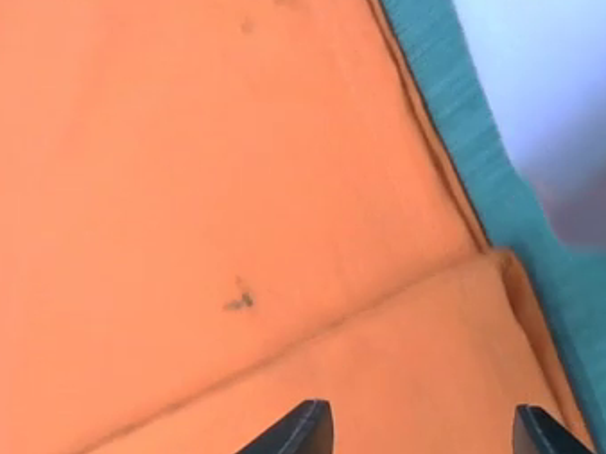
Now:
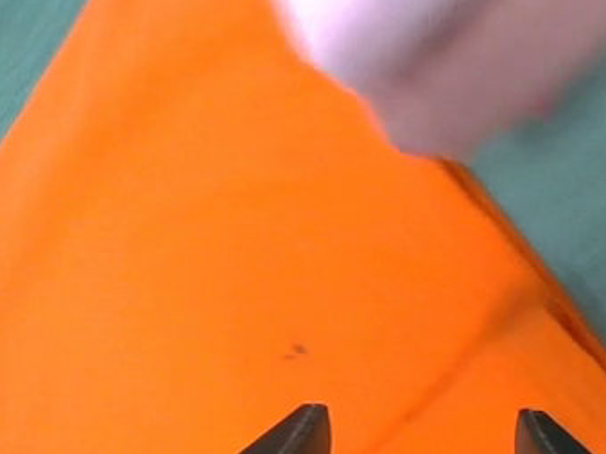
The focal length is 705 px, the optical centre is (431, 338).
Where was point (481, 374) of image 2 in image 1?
out of view
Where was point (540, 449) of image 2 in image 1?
on the gripper
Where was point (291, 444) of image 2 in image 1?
on the gripper
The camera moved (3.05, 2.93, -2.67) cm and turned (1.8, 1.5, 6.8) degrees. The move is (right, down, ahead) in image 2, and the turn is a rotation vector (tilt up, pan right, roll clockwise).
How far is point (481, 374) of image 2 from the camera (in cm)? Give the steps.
Same point in image 1: out of view, so can't triangulate
Depth by eye ≈ 24.3 cm
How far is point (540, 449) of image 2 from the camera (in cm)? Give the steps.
Same point in image 1: it moves with the camera, so can't triangulate
Depth by eye ≈ 11.4 cm
